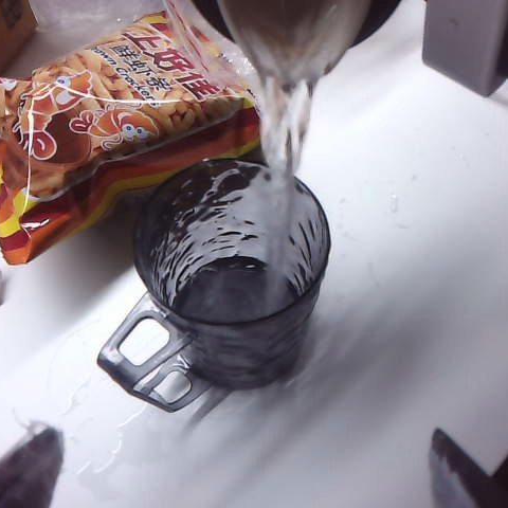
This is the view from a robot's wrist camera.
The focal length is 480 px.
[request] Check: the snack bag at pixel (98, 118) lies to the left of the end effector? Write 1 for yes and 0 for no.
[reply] 1
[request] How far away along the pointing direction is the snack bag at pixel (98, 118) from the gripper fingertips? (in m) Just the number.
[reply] 0.188
